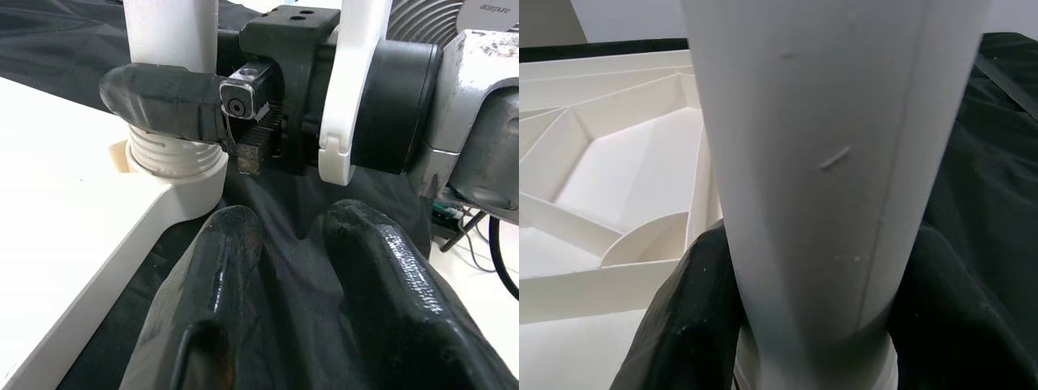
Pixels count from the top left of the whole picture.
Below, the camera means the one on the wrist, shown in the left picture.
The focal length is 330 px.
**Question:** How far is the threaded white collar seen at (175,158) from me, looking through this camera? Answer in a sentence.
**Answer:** The threaded white collar seen at (175,158) lies at roughly 175 millimeters from the camera.

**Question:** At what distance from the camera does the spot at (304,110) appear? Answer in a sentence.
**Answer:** Seen from the camera, the spot at (304,110) lies at a depth of 107 millimeters.

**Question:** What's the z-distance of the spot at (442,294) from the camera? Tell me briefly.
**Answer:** The spot at (442,294) is at a depth of 58 millimeters.

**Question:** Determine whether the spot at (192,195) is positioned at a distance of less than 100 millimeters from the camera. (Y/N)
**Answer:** N.

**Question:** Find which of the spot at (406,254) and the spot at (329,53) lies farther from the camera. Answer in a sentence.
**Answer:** Looking at the spot at (406,254) and the spot at (329,53), the one further back is the spot at (329,53).

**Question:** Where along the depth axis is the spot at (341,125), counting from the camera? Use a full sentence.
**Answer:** The camera's distance to the spot at (341,125) comes out to 93 millimeters.

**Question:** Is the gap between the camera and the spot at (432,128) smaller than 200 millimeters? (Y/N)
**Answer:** Y.

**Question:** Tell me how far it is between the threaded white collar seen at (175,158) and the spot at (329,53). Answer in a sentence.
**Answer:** The spot at (329,53) lies at a distance from the threaded white collar seen at (175,158) of about 102 millimeters.

